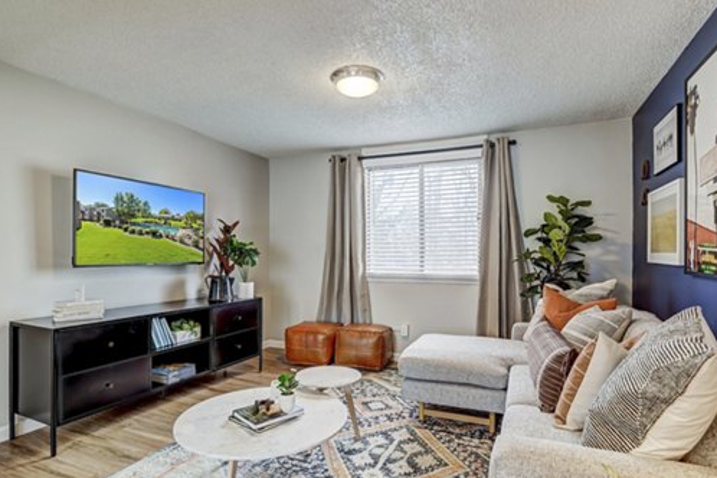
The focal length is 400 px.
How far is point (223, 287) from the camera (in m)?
3.885
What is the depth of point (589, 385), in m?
1.622
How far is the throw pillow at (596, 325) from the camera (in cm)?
218.6
